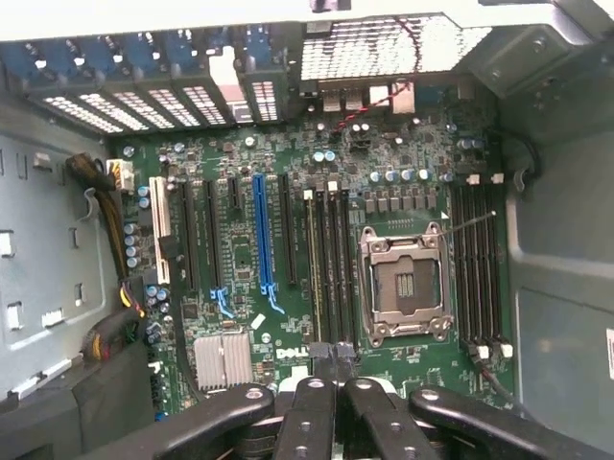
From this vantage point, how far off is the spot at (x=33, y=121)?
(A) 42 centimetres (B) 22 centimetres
B
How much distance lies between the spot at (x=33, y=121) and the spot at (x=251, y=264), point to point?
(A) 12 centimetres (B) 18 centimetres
B
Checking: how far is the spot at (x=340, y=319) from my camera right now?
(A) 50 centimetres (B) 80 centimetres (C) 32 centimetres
C
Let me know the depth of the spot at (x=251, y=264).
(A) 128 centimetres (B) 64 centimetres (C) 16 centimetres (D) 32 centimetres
D
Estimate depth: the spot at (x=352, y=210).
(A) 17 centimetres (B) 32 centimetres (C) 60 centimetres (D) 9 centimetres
B
